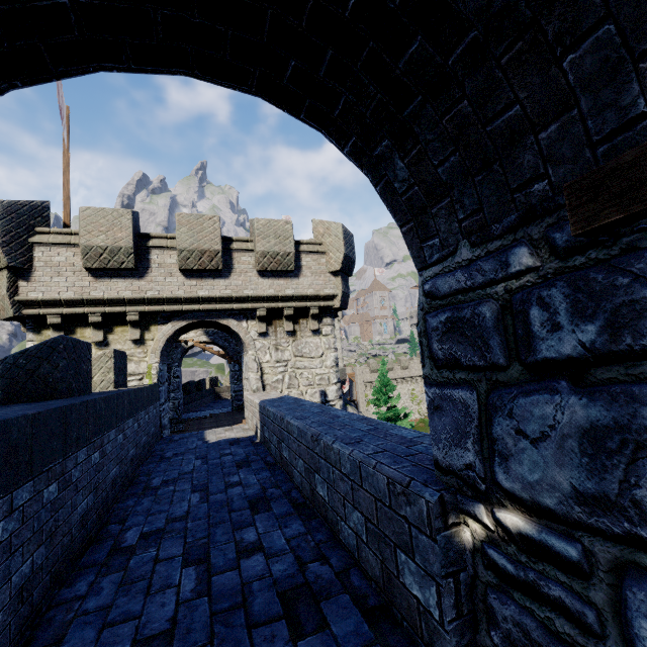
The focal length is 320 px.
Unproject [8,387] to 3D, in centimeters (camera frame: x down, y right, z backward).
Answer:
(93, -458, -470)

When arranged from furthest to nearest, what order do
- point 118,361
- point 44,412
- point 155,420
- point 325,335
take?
1. point 325,335
2. point 155,420
3. point 118,361
4. point 44,412

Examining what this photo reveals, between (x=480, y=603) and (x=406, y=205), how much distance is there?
7.93 feet

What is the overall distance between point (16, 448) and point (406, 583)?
3.09 m

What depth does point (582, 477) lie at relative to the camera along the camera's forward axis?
1.31 meters

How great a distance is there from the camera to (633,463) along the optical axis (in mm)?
1148

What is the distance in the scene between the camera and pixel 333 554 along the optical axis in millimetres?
3186

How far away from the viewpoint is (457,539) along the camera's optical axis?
6.36 ft

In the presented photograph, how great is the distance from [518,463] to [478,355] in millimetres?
554

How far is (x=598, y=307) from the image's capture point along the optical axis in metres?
1.23

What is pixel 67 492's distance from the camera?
338 centimetres

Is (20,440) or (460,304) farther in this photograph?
(20,440)

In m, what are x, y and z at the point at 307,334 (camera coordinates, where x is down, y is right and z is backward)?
(0.40, -0.60, -12.30)

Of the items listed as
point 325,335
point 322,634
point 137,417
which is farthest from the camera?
point 325,335

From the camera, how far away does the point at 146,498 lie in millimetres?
5102

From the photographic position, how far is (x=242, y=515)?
4250 mm

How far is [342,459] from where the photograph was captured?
3.20m

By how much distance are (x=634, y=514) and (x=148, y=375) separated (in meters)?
11.2

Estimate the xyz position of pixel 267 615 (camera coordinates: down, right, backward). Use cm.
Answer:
(224, -43, -248)

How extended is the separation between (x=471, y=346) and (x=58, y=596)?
4.14 meters

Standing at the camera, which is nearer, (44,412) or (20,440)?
(20,440)

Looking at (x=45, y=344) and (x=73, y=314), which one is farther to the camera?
(x=73, y=314)

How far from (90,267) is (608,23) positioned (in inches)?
455
